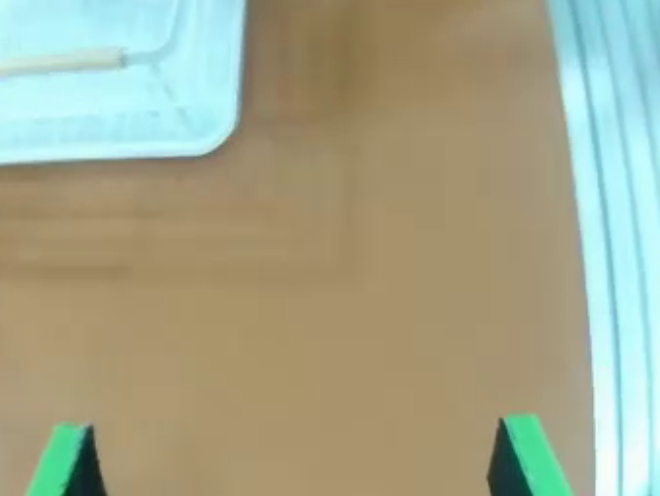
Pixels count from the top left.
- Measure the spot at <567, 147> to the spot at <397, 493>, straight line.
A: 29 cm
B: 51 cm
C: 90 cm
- A: 29 cm
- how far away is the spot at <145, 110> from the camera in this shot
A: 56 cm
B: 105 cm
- A: 56 cm
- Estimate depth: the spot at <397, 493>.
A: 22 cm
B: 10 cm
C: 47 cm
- C: 47 cm
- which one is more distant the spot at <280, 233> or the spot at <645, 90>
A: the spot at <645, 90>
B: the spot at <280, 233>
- A: the spot at <645, 90>
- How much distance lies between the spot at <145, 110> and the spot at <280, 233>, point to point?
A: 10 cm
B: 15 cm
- B: 15 cm
